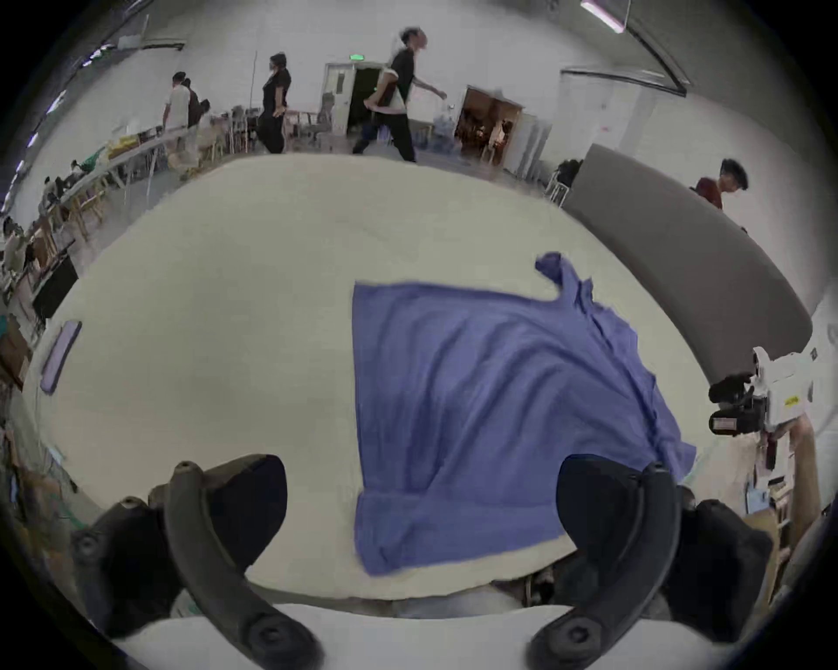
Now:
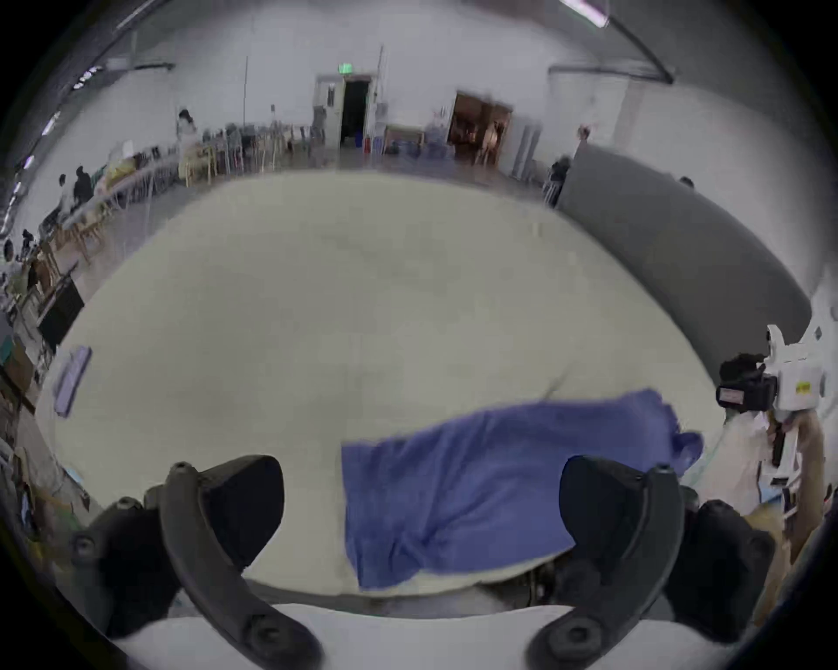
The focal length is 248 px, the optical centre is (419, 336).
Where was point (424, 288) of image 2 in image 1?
[432, 277]
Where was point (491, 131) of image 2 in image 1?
[498, 129]
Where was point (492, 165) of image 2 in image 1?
[498, 162]
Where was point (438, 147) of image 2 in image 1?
[445, 140]
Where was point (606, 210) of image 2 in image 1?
[613, 213]
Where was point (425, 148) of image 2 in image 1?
[432, 140]
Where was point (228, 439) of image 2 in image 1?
[220, 427]
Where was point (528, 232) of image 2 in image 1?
[535, 229]
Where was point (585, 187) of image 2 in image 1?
[594, 189]
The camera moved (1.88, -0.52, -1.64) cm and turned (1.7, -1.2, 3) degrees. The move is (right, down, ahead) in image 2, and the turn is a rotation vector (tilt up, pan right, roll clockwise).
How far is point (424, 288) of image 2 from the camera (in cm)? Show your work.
Same point in image 1: (432, 277)
Lens distortion: small
Corrected for the turn = (432, 277) rotated by (-1.7, 1.2, -3) degrees = (434, 284)
Shift in x = 434 - 424 = 10 px
Pixels from centre = 434 - 419 = 15 px
Depth = (focal length · move right - pixels from centre · move ahead) / shift = (248 · 1.88 - 15 · (-1.64)) / 10 = (466.24 - (-24.6)) / 10 = 490.84 / 10 = 49.1 cm
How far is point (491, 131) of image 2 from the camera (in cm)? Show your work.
Same point in image 1: (498, 129)
Lens distortion: too large to triangulate
Depth ≈ 539.6 cm
